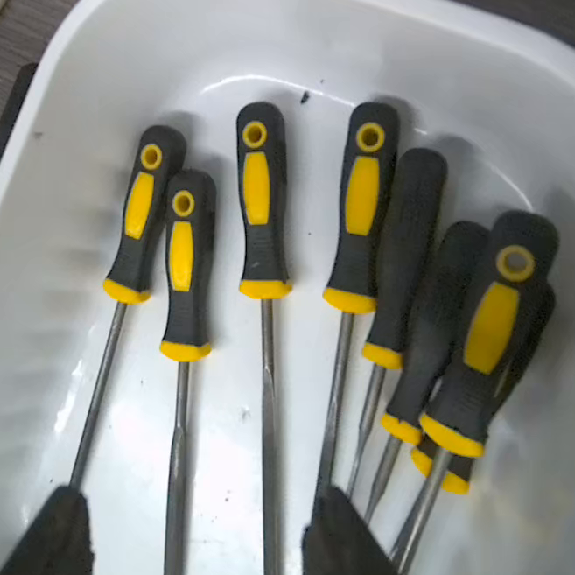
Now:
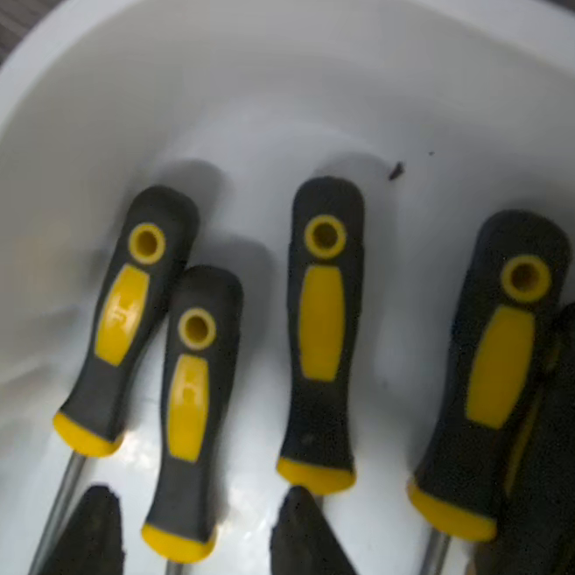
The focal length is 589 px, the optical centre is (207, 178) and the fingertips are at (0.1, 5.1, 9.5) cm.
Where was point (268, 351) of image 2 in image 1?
[234, 224]
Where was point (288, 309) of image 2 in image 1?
[238, 185]
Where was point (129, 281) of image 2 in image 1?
[141, 182]
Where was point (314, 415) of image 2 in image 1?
[259, 249]
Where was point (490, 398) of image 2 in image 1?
[359, 216]
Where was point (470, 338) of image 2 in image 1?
[343, 180]
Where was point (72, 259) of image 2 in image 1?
[106, 169]
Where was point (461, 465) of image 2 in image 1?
[350, 265]
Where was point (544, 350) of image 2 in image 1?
[389, 181]
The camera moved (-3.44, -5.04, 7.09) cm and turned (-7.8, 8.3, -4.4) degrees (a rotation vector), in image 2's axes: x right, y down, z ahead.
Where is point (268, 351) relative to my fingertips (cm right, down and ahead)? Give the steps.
Match in image 1: (234, 224)
Lens distortion: small
With the camera's turn undone = (234, 224) rotated by (7.8, -8.3, 4.4) degrees = (148, 142)
Disparity in y = 142 - 351 = -209 px
Pixels from centre = 142 - 178 = -36 px
Depth = (focal length * move down - pixels from centre * move ahead) / disparity = (589 * (-5.04) - (-36) * 7.09) / (-209) = (-2968.56 - (-255.24)) / (-209) = -2713.32 / (-209) = 13.0 cm
Right of the camera ~ 1.3 cm
Down from the camera ~ 3.6 cm
Offset = (right, down, depth) - fingertips = (1.3, 3.6, 13.0) - (0.1, 5.1, 9.5) = (1.2, -1.5, 3.5) cm
Between the fingers? no
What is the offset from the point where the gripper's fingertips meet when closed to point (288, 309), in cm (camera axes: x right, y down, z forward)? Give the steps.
Match in image 1: (238, 185)
Lens distortion: small
With the camera's turn undone = (238, 185) rotated by (7.8, -8.3, 4.4) degrees = (155, 103)
Disparity in y = 103 - 309 = -206 px
Pixels from centre = 103 - 178 = -75 px
Depth = (focal length * move down - pixels from centre * move ahead) / disparity = (589 * (-5.04) - (-75) * 7.09) / (-206) = (-2968.56 - (-531.75)) / (-206) = -2436.81 / (-206) = 11.8 cm
Right of the camera = (x - centre x) * depth / focal length = (288 - 207) * 11.8 / 589 = 1.6 cm
Down from the camera = (y - centre y) * depth / focal length = (309 - 178) * 11.8 / 589 = 2.6 cm
Offset = (right, down, depth) - fingertips = (1.6, 2.6, 11.8) - (0.1, 5.1, 9.5) = (1.5, -2.5, 2.3) cm
Between the fingers? no
